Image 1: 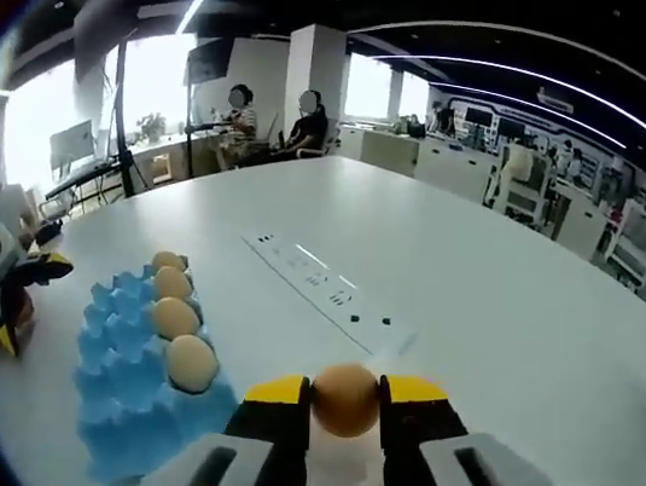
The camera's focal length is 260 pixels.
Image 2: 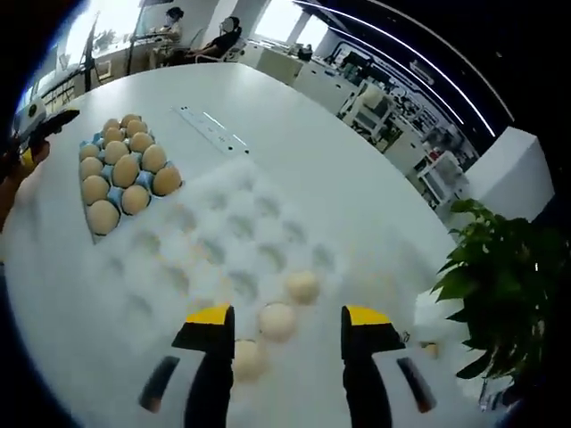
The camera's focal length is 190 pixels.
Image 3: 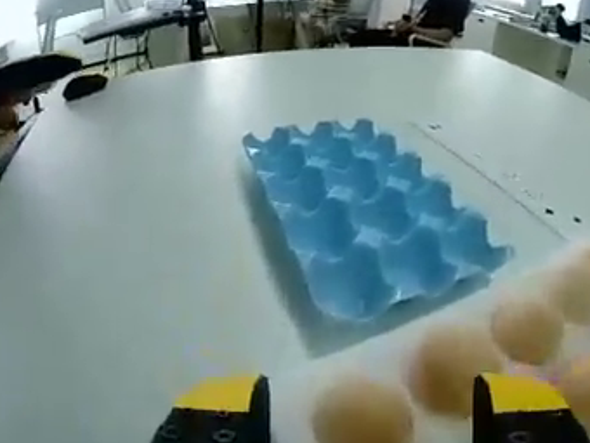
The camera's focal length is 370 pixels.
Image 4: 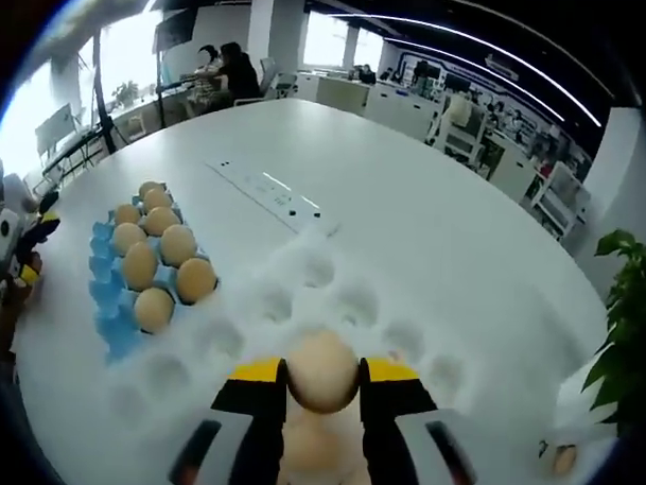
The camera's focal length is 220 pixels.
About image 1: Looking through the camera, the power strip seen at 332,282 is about 1.0 ft away.
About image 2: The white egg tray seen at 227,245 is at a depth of 0.7 ft.
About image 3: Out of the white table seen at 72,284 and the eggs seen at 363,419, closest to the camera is the eggs.
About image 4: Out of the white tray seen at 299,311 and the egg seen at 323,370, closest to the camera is the egg.
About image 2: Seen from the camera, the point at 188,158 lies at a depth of 0.9 ft.
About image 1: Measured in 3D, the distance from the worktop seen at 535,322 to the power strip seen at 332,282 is 0.9 ft.
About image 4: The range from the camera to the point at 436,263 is 0.9 ft.
